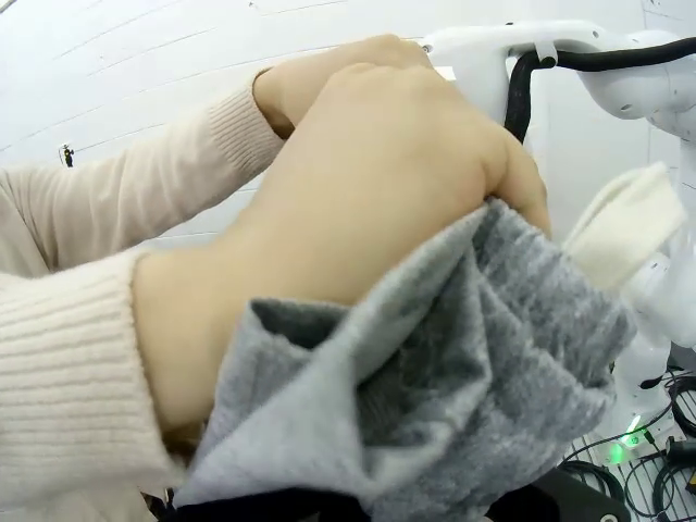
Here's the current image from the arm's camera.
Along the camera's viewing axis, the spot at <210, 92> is 1.55 m out.
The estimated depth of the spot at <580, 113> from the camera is 1.34 m.
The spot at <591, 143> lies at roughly 1.38 m from the camera.
